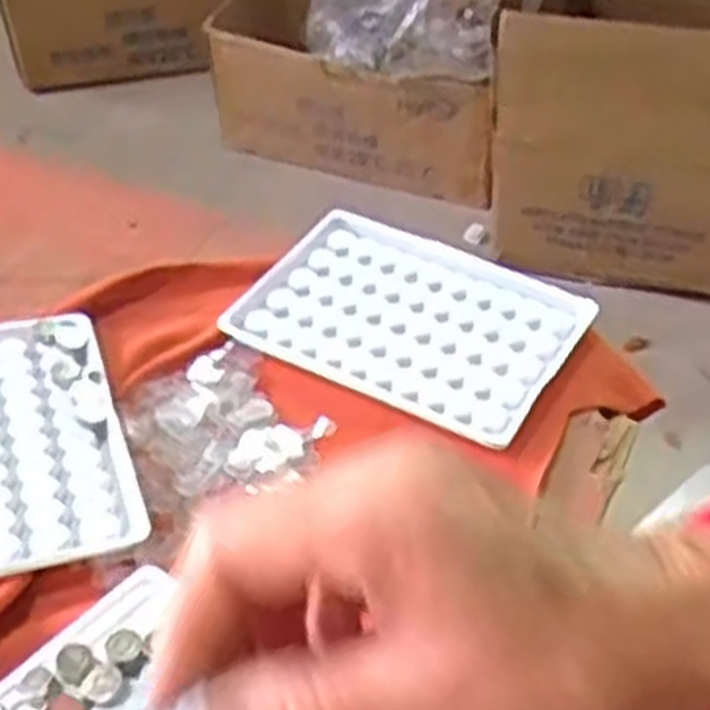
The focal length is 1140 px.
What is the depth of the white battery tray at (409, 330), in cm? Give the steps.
Endpoints: (276, 263), (553, 379)
Actual span ≈ 12.4 cm
Span in the image = sqrt((553 - 276)^2 + (379 - 263)^2) = 300 px
Depth = focal length * actual span / span in the image = 1140 * 12.4 / 300 = 47.1 cm
